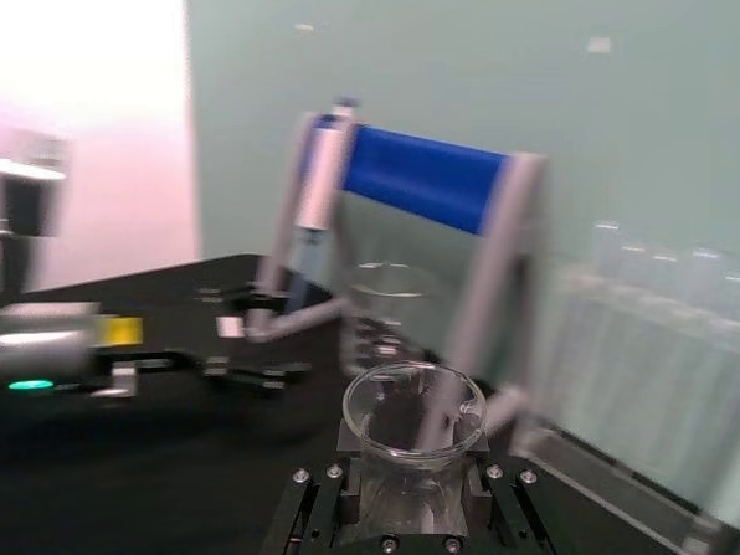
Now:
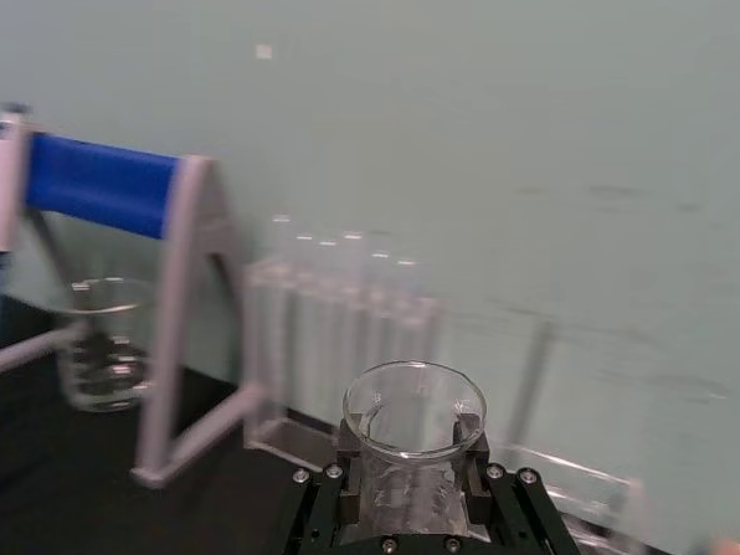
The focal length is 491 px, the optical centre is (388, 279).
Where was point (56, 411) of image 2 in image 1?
[337, 378]
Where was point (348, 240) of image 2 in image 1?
[695, 257]
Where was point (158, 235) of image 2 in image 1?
[473, 230]
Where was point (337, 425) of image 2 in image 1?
[607, 452]
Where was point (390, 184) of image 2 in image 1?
out of view
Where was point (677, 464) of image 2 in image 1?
out of view
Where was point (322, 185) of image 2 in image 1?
[647, 192]
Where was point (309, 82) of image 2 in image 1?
[656, 77]
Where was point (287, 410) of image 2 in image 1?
[550, 423]
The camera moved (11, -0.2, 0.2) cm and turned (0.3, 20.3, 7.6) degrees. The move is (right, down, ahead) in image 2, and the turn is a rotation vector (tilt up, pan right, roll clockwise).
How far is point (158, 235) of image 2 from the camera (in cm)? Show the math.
Same point in image 1: (473, 230)
Lens distortion: small
With the camera's turn undone = (473, 230) rotated by (-0.3, -20.3, -7.6) degrees = (291, 233)
Shift in x = 291 - 158 = 133 px
Pixels from centre = 291 - 388 = -97 px
Depth = (focal length × move right - pixels from centre × move ahead) / shift = (491 × 11 - (-97) × 0.2) / 133 = (5401 - (-19.4)) / 133 = 5420.4 / 133 = 40.8 cm
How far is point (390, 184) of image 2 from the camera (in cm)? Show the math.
Same point in image 1: out of view, so can't triangulate
Depth ≈ 41.0 cm
